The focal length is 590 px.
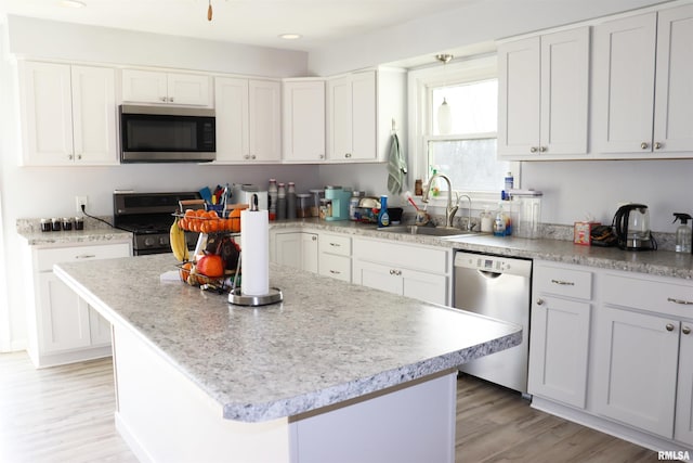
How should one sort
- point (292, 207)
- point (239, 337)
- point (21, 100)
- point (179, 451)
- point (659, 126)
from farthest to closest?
1. point (292, 207)
2. point (21, 100)
3. point (659, 126)
4. point (179, 451)
5. point (239, 337)

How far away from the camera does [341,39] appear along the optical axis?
4883 millimetres

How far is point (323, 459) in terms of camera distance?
4.96 ft

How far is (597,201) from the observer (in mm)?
3533

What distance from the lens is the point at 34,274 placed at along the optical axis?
3984 mm

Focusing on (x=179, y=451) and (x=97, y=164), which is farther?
(x=97, y=164)

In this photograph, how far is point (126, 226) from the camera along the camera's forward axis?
15.1 ft

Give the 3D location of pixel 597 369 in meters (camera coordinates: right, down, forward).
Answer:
(1.27, 0.70, 2.96)

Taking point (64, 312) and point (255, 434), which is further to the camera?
point (64, 312)

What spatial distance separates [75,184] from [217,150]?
3.68ft

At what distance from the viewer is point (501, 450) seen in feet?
9.32

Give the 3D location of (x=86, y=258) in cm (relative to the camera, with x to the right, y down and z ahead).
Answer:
(-182, 19, 409)

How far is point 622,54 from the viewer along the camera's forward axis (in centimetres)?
306

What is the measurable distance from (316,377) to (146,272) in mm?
1526

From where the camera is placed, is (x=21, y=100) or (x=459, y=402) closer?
(x=459, y=402)

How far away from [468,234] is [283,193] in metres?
1.95

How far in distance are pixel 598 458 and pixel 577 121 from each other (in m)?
1.75

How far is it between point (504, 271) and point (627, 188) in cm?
87

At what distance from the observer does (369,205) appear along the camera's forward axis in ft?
15.8

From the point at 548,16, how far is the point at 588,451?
93.3 inches

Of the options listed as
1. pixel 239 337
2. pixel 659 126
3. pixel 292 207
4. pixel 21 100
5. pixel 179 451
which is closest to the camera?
pixel 239 337

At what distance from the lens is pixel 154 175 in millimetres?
4836

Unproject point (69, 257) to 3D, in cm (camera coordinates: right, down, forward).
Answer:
(-191, 18, 405)
